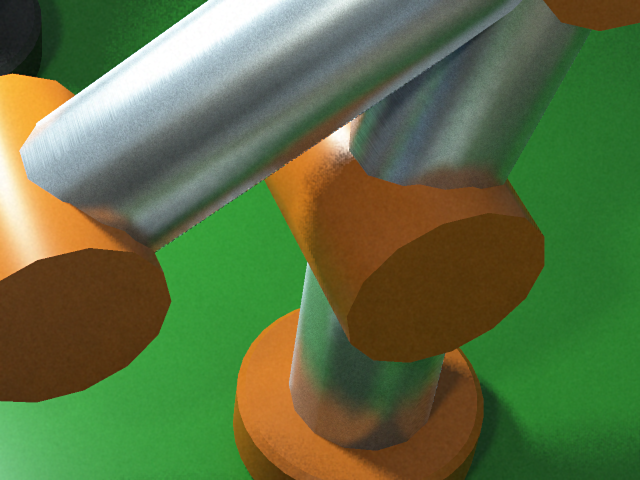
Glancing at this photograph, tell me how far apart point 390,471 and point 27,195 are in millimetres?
257

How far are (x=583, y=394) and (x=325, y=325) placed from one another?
19.8 centimetres

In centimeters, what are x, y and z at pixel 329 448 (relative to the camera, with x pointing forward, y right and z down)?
(94.1, 0.5, 10.2)

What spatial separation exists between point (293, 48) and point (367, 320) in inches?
5.51

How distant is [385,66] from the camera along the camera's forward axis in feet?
2.456

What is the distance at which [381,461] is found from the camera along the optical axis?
3.082ft

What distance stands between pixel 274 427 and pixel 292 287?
12.6 centimetres

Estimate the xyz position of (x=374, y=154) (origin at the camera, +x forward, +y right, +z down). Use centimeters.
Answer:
(81.4, 2.3, -3.6)

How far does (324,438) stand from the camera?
0.945 m

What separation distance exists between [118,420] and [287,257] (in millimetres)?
146

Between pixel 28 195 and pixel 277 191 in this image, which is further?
pixel 277 191

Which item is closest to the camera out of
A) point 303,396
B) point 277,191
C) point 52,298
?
point 52,298

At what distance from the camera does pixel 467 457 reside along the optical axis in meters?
0.953

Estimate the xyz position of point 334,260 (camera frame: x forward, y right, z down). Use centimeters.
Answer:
(82.4, 0.6, 0.9)

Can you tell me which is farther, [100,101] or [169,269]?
[169,269]

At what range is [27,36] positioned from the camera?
1.111 meters

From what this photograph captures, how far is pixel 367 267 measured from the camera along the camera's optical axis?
804 mm

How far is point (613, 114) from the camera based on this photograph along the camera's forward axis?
3.840 ft

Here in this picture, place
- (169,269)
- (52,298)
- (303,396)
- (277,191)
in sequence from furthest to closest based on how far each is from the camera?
(169,269), (303,396), (277,191), (52,298)

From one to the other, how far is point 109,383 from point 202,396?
4.9cm

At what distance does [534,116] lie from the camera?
0.797m

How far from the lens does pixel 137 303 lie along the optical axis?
0.800m

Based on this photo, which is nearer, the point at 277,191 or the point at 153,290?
the point at 153,290
